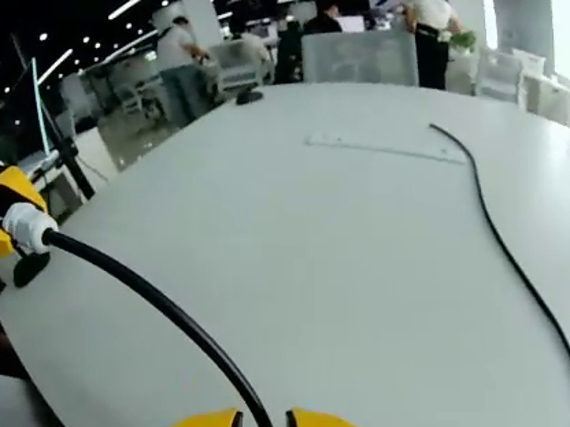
Tell me the distance between the camera and point (221, 299).
1: 0.5 feet
2: 0.9 feet
=> 2
So how far away from us is point (222, 52) in this picture?
1: 5.2 feet
2: 3.0 feet
3: 15.7 feet
4: 9.0 feet
=> 4
Give me the range from the camera to point (96, 189).
1: 3.4 feet
2: 5.5 feet
=> 2
Which is farther from the spot the photo was taken from, point (187, 71) or point (133, 370)?
1: point (187, 71)
2: point (133, 370)
=> 1
